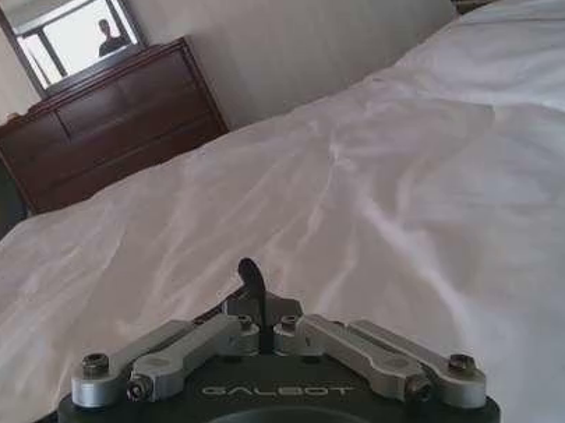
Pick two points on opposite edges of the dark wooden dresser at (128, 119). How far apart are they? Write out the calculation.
Real size ≈ 112.2 cm
Endpoints: (13, 177), (204, 82)
Size in the image = √((204 - 13)² + (177 - 82)²) = 213 px
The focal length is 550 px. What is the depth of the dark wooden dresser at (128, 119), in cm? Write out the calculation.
Distance from the camera = focal length · real size / size in the image = 550 · 112.2 / 213 = 289.7 cm
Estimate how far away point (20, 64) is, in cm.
317.6
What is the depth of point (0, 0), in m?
3.04
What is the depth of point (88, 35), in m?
3.13
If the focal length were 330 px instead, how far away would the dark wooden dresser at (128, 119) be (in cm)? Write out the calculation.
Distance from the camera = focal length · real size / size in the image = 330 · 112.2 / 213 = 173.8 cm
